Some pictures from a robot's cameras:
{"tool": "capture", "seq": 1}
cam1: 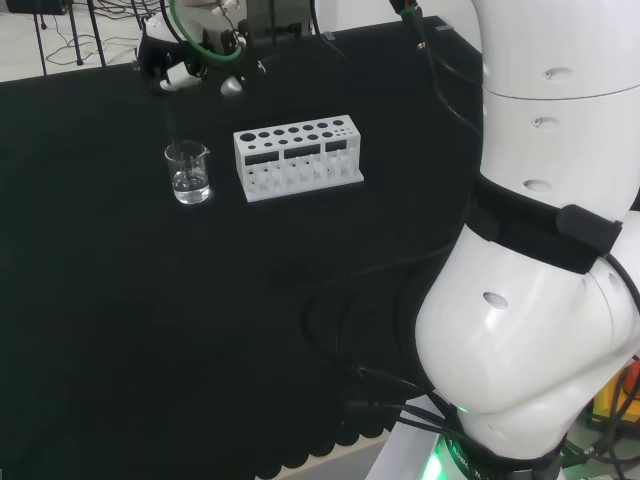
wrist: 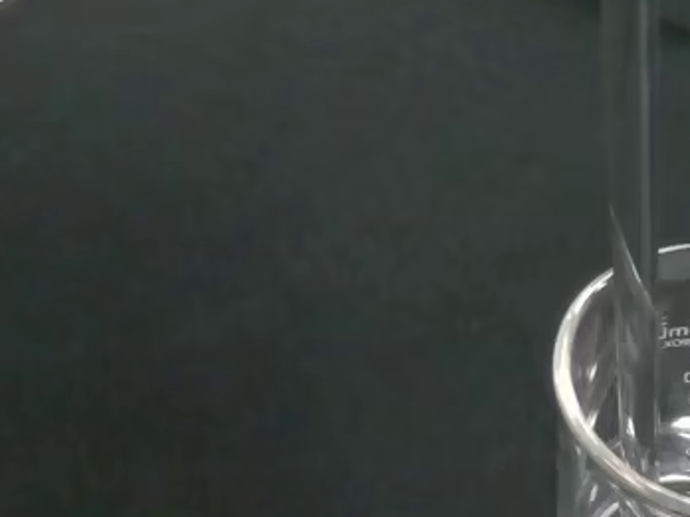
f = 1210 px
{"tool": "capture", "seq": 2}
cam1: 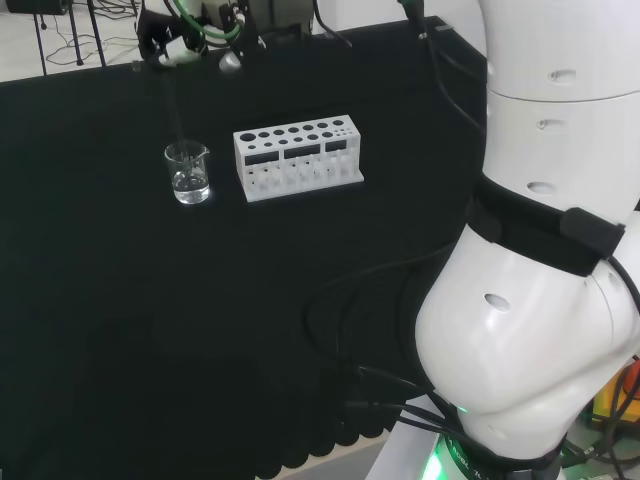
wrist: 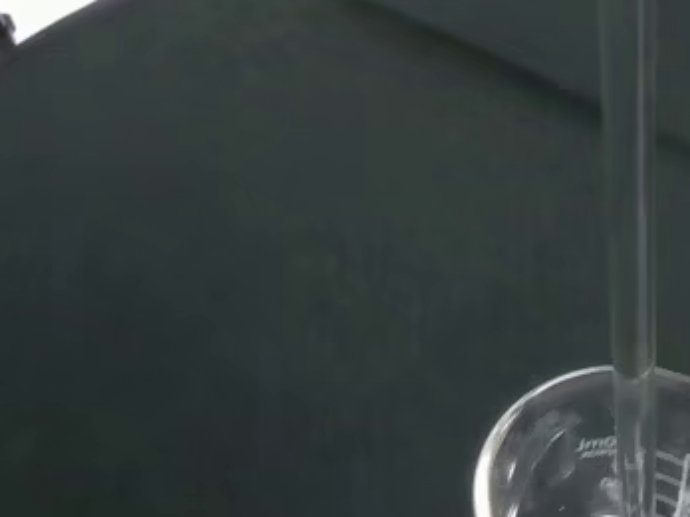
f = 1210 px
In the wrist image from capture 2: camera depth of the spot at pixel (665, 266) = 43.4 cm
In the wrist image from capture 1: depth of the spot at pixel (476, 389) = 36.0 cm
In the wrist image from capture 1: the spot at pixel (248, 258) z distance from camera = 40.8 cm
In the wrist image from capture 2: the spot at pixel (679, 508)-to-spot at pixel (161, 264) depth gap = 15.5 cm
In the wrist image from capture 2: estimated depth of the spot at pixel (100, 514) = 38.6 cm
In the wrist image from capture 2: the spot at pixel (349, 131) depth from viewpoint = 50.3 cm
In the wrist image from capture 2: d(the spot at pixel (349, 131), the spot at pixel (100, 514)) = 19.1 cm
